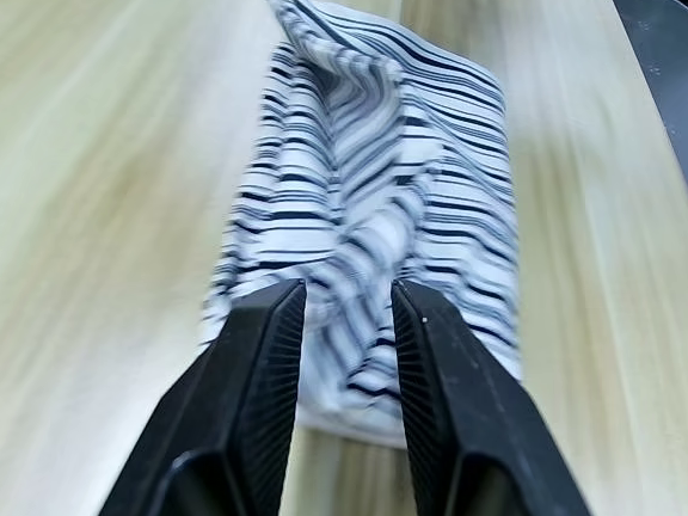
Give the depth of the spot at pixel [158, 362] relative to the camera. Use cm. 13.9 centimetres
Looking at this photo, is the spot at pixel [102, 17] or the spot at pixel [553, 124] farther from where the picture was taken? The spot at pixel [553, 124]
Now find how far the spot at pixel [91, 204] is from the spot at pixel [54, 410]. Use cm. 8.5 centimetres
